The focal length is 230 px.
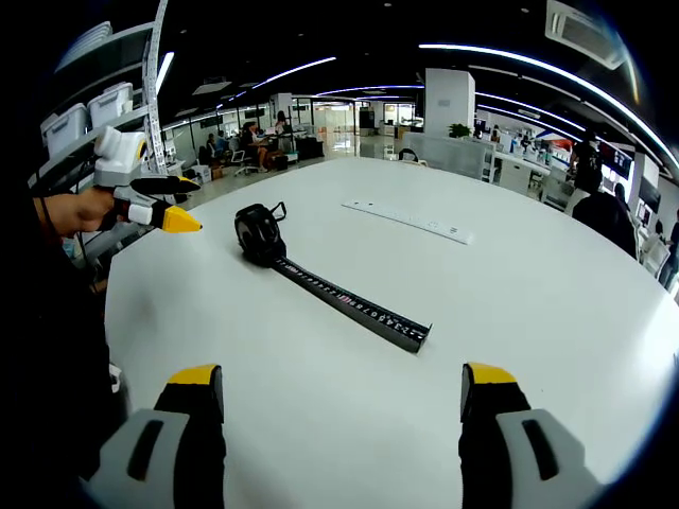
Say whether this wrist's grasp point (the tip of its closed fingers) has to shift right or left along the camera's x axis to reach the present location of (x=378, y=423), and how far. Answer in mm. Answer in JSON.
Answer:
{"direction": "right", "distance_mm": 25}

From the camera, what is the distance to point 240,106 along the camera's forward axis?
15.294 feet

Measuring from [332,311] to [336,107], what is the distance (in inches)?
260.37

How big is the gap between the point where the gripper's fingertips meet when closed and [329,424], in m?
0.08

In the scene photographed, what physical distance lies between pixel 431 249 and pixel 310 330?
0.781ft

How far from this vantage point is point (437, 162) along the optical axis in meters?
0.93

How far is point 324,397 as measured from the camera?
0.17 meters

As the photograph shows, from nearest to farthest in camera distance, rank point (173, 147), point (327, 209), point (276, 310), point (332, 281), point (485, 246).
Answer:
point (276, 310) < point (332, 281) < point (485, 246) < point (327, 209) < point (173, 147)

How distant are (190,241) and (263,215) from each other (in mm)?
256

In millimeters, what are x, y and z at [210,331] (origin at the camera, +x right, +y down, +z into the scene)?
(-161, 86, 227)

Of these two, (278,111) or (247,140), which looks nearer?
(247,140)

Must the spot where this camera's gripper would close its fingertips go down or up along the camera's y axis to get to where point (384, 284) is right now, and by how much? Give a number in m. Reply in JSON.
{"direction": "up", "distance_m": 0.030}

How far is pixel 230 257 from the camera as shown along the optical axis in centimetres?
35.6

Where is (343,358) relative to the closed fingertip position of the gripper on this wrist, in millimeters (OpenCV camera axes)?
(-4, 34, 78)

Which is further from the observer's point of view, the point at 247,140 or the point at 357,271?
the point at 247,140

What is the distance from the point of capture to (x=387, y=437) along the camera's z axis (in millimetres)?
137

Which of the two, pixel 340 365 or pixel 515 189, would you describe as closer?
pixel 340 365

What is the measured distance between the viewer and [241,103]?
4.63 meters

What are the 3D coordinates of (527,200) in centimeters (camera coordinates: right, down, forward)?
(69.2, -22.5, 60.8)

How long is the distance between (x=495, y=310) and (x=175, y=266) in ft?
1.74

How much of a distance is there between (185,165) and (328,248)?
614.5cm

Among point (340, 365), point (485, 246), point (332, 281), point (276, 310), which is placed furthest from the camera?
point (485, 246)

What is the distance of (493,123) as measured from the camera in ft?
13.11

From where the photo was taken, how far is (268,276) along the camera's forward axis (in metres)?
0.31

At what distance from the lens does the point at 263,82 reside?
4.05 meters

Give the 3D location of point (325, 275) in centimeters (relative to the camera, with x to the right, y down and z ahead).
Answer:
(-2.6, 2.0, 30.9)

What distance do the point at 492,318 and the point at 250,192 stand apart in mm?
713
